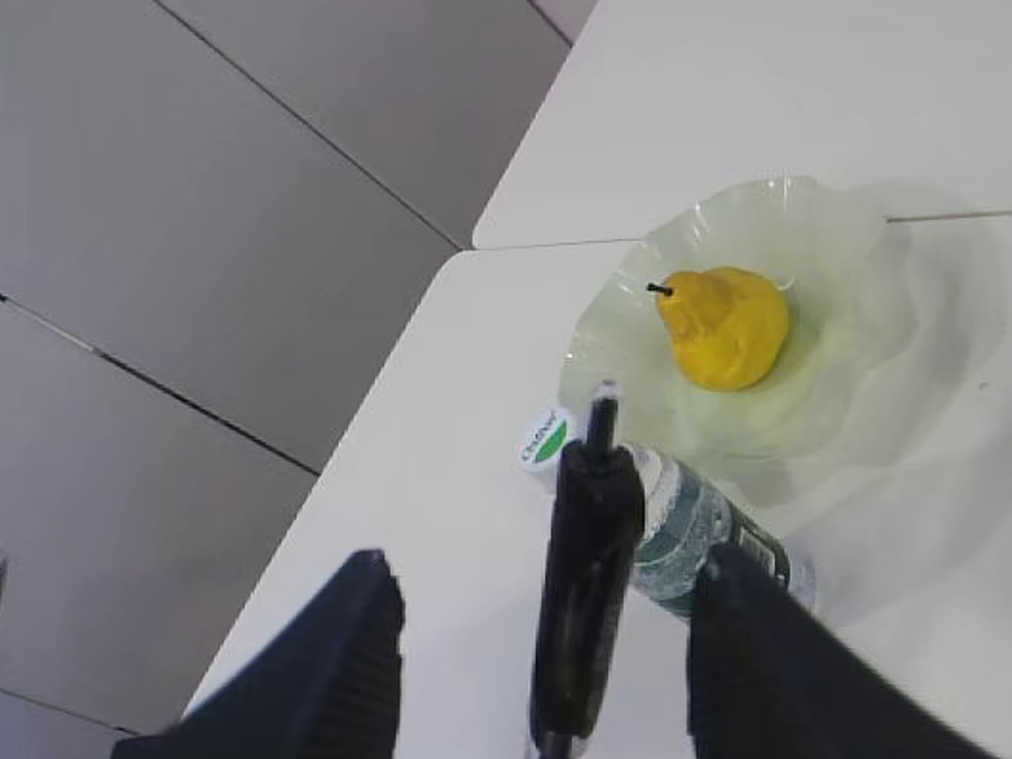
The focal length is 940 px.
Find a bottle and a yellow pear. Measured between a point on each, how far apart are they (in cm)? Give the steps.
Bottle: at (691, 517), depth ≈ 40.1 cm
Yellow pear: at (726, 316), depth ≈ 53.2 cm
Offset across the image ≈ 10.2 cm
Depth offset = 53.2 − 40.1 = 13.1 cm
Total distance = √(offset across the image² + depth offset²) = √(10.2² + 13.1²) = 16.6 cm
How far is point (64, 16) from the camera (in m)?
1.145
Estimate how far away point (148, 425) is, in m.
1.230
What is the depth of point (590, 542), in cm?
11.3
